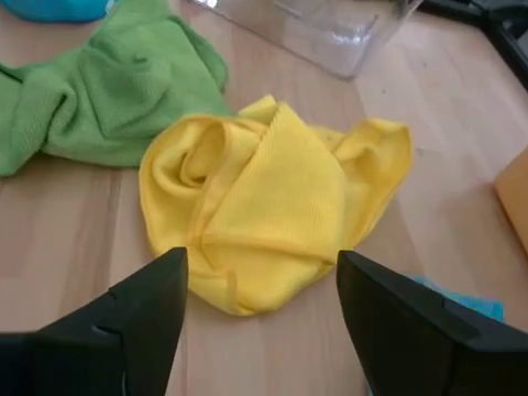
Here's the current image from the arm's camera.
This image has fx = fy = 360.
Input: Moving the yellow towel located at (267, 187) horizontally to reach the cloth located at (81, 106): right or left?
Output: Left.
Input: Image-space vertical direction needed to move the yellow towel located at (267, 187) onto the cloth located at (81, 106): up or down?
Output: Up.
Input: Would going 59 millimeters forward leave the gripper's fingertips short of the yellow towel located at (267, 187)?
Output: Yes.
